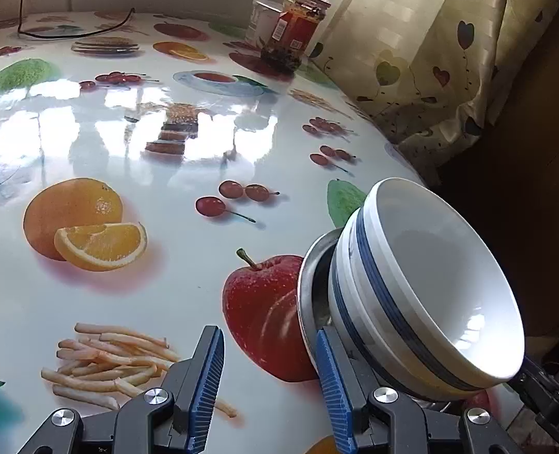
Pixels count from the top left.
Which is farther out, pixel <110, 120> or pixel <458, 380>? pixel <110, 120>
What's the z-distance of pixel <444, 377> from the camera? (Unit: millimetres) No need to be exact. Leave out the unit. 94
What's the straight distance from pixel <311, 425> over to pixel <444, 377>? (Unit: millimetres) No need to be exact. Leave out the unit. 81
